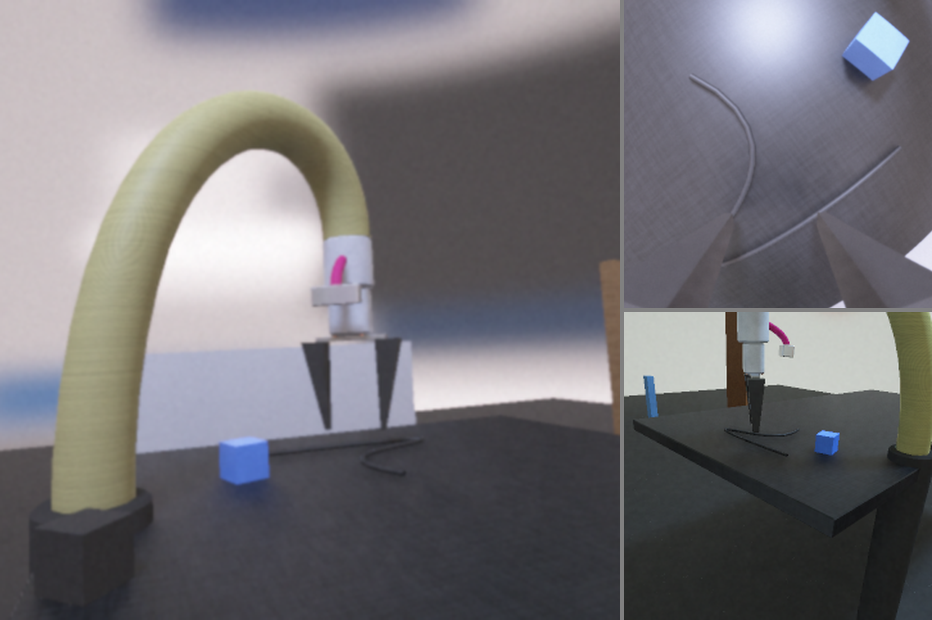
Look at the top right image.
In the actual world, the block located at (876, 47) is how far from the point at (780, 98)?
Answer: 9.1 centimetres
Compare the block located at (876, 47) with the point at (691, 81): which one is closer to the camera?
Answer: the block located at (876, 47)
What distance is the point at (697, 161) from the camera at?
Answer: 17.7 centimetres
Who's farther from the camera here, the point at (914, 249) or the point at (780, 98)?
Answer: the point at (914, 249)
